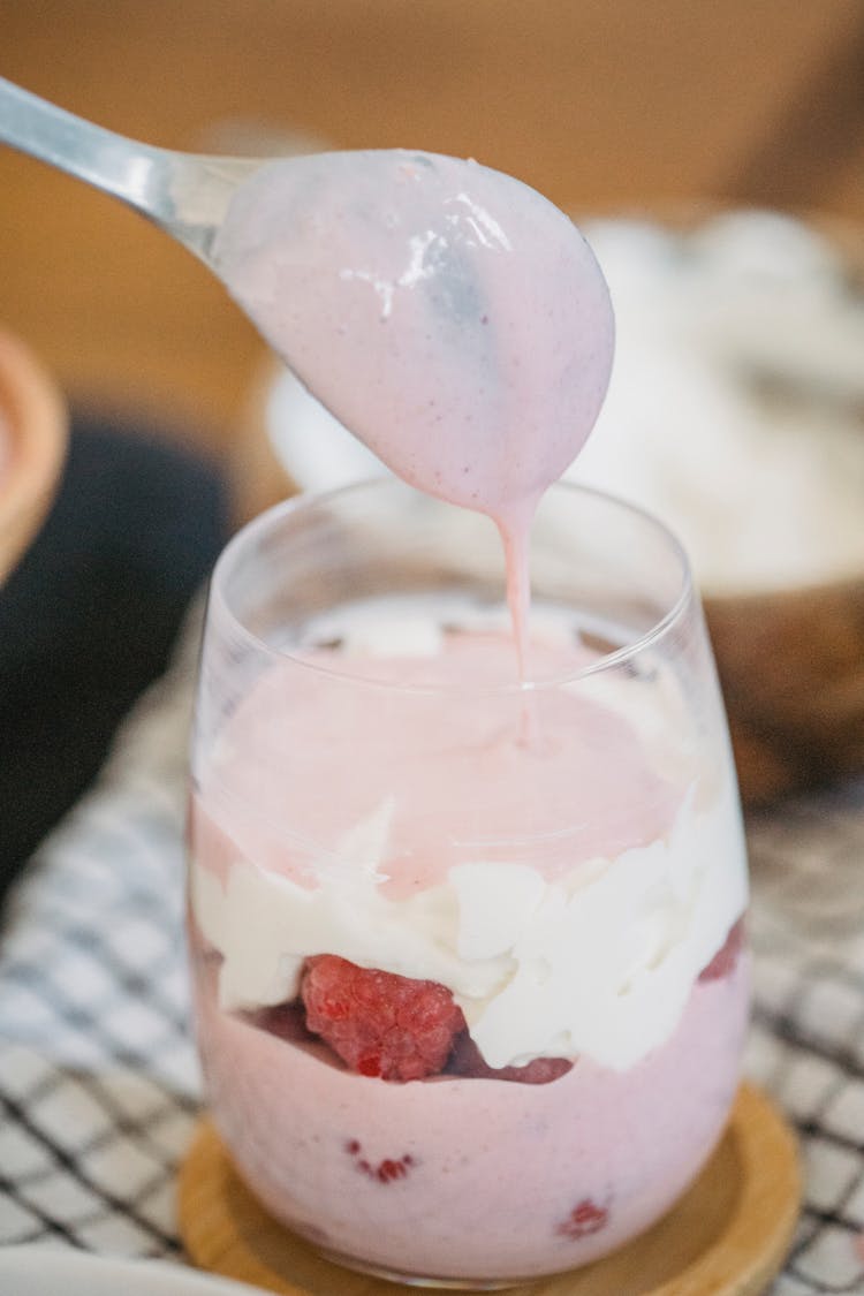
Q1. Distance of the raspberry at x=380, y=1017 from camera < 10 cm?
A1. No

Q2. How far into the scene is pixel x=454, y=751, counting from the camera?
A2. It's 35.0 cm away.

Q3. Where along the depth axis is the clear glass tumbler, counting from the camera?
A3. Roughly 33.2 cm from the viewpoint.

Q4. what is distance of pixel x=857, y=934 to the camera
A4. The depth is 45.9 cm.

